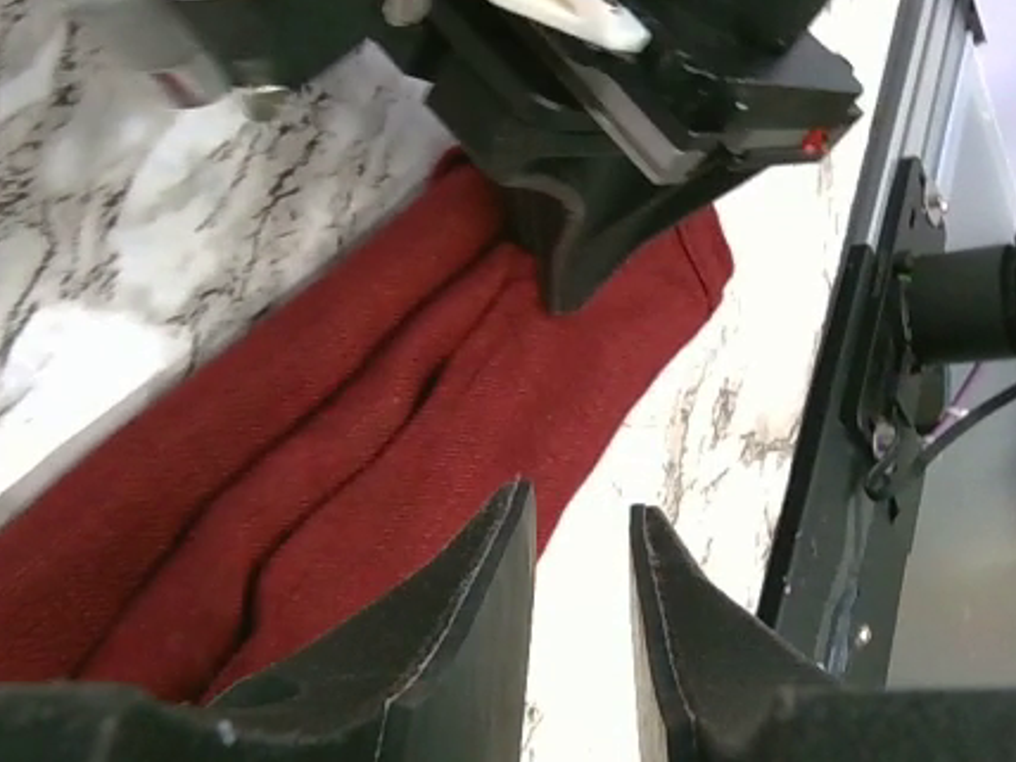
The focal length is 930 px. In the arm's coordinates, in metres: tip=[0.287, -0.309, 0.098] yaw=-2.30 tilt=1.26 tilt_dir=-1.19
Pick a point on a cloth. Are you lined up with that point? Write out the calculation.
Cloth: pixel (319, 461)
Going straight down, the gripper lands at: (305, 530)
Offset right in the picture ≈ 0.003 m
Offset up in the picture ≈ 0.015 m
Picture right, in the arm's axes = (cos(yaw), sin(yaw)) = (cos(-2.30), sin(-2.30)) = (-0.666, -0.746)
Picture up, in the arm's axes = (-sin(yaw), cos(yaw)) = (0.746, -0.666)
Move = offset right · picture right + offset up · picture up = 0.003 · (-0.666, -0.746) + 0.015 · (0.746, -0.666) = (0.009, -0.012) m
New position = tip + move = (0.287, -0.309) + (0.009, -0.012) = (0.296, -0.321) m
Distance to move = √(0.009² + (-0.012)²) = 0.015 m
Lined up (within 0.02 m)? 0.015 < 0.02, so yes
